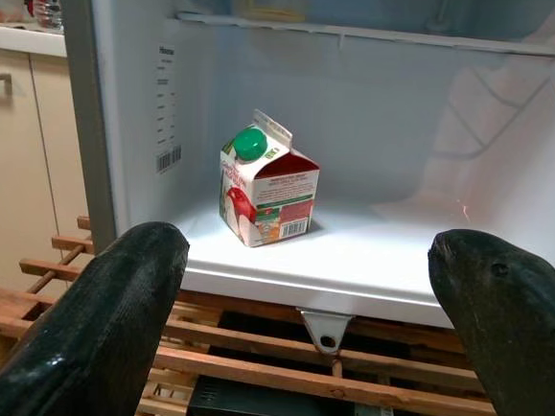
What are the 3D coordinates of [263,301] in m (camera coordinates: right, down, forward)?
(-0.013, 0.085, 0.353)

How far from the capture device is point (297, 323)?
34.7 cm

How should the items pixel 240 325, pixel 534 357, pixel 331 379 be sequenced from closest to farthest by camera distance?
pixel 534 357 → pixel 331 379 → pixel 240 325

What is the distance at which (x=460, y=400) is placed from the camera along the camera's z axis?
29.1 centimetres

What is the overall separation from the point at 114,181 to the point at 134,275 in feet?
0.885

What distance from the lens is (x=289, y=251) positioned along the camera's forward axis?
36.0 centimetres

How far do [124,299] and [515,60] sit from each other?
0.427 meters

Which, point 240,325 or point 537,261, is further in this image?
point 240,325

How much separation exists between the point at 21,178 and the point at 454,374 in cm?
90.6

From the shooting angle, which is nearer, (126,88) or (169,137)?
(126,88)

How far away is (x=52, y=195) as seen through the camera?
84.6 cm

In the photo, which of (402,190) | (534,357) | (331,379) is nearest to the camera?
(534,357)

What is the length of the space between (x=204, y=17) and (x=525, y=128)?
1.023 ft

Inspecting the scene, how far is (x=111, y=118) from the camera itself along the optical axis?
11.61 inches

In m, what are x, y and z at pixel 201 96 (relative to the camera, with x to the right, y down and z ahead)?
(-0.085, -0.125, 0.431)

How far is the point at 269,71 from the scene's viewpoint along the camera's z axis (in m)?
0.432

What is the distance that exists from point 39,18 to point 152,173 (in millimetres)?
654

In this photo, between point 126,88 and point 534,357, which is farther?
point 126,88

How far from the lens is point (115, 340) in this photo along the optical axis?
6.3 centimetres

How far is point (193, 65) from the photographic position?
15.95 inches

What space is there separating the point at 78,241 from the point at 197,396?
0.215 meters

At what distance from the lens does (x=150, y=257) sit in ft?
0.264

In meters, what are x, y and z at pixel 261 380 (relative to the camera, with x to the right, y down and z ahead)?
(-0.012, 0.129, 0.289)
